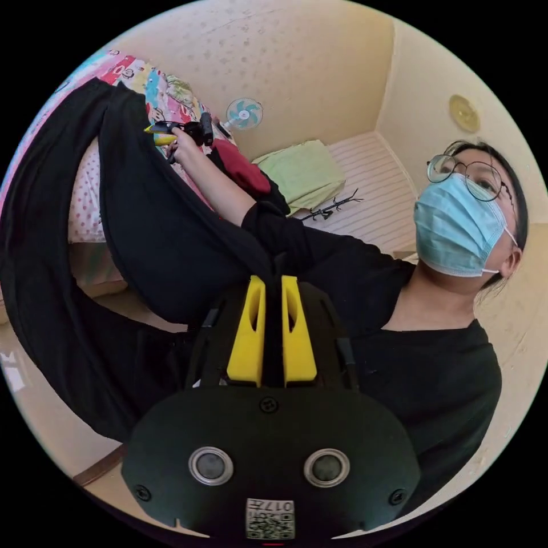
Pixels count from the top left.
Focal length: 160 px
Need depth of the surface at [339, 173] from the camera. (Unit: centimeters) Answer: 199
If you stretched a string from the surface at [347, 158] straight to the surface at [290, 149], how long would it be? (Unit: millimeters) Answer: 978
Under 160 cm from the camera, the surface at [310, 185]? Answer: no
